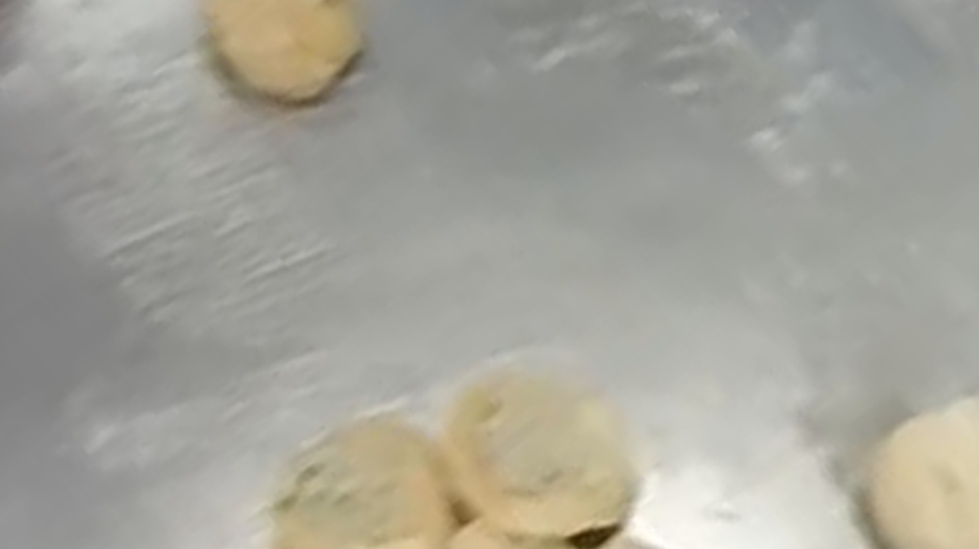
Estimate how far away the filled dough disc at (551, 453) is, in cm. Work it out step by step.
Endpoints: (441, 452), (631, 452)
Actual size ≈ 6.2 cm
Size in the image = 631 - 441 = 190 px
Focal length ≈ 1810 px
Distance = focal length × actual size / size in the image = 1810 × 6.2 / 190 = 59.1 cm
